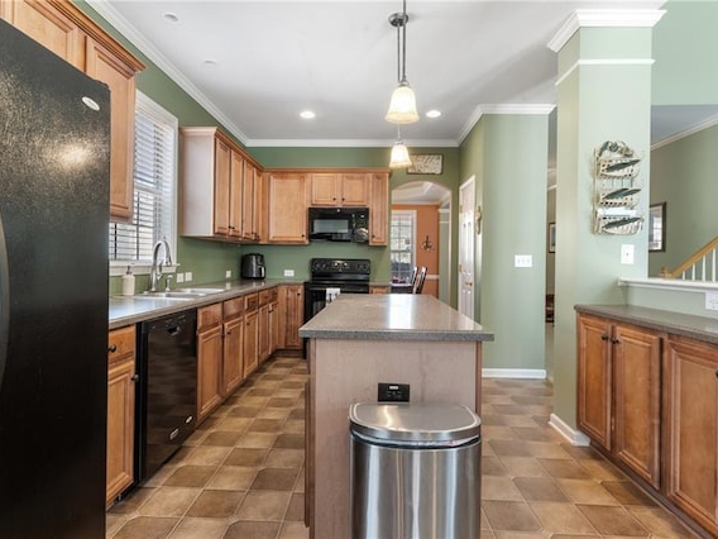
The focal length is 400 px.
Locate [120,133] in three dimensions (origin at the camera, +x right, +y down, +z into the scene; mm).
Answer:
(-1261, -719, 2136)

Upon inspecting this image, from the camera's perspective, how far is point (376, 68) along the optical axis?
3387 millimetres

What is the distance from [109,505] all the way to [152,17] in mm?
2912

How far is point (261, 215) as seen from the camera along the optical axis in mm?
5203

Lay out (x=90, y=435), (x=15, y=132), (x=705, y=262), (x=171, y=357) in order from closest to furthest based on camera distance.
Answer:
(x=15, y=132) → (x=90, y=435) → (x=171, y=357) → (x=705, y=262)

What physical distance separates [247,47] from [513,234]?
3.04m

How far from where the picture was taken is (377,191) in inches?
205

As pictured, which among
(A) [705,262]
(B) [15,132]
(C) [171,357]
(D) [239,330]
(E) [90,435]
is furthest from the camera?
(A) [705,262]

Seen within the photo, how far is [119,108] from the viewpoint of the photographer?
2.15m

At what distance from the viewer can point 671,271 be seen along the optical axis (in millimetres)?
5095

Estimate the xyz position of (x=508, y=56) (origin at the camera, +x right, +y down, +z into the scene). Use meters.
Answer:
(1.17, -1.66, 3.17)

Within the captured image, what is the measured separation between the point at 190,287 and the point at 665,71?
4.65 metres

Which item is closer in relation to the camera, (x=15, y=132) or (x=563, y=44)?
(x=15, y=132)

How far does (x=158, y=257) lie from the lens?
3.13 metres

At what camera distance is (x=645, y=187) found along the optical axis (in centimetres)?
259

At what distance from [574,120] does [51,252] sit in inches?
117

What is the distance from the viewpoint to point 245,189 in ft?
15.1

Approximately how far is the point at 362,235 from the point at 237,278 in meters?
1.73

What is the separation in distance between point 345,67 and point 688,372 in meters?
3.09

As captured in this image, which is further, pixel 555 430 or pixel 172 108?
pixel 172 108

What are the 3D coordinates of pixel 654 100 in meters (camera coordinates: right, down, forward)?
(2.62, -1.50, 3.60)

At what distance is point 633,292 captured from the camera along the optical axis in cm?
256

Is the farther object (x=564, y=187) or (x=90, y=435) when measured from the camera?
(x=564, y=187)
